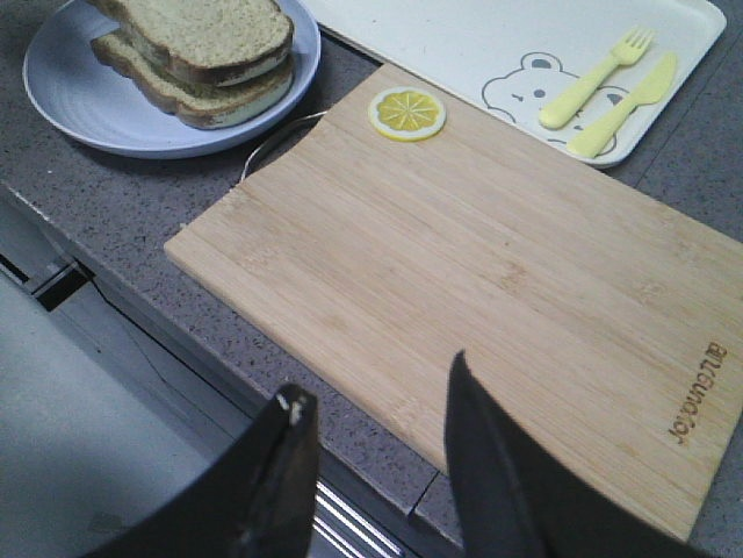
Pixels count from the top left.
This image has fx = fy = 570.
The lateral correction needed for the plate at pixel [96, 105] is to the left.
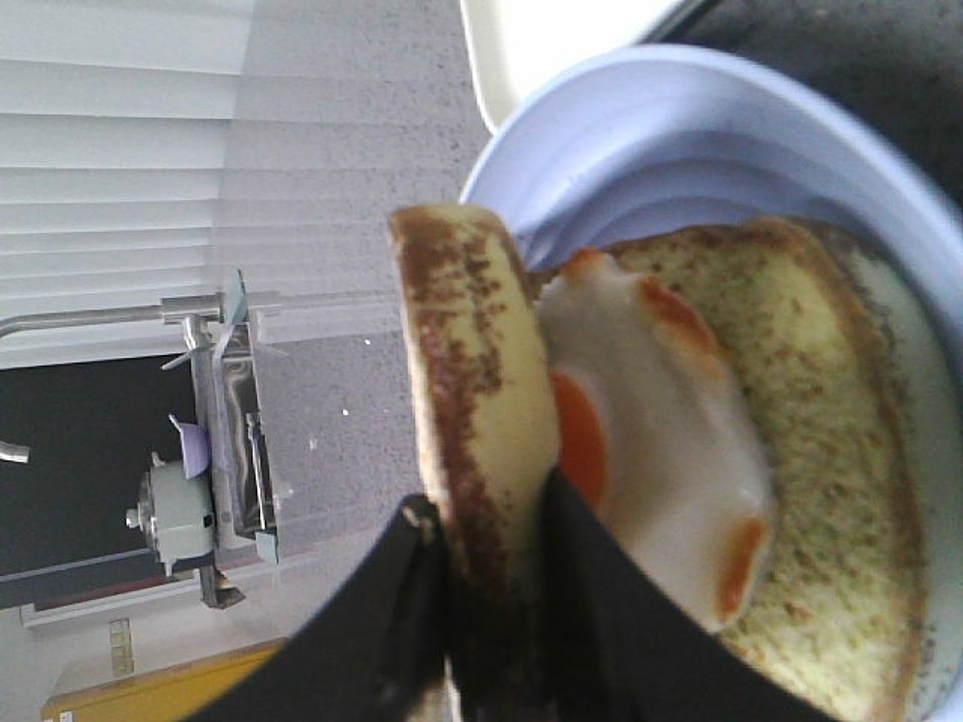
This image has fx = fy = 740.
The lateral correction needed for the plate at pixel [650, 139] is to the right.
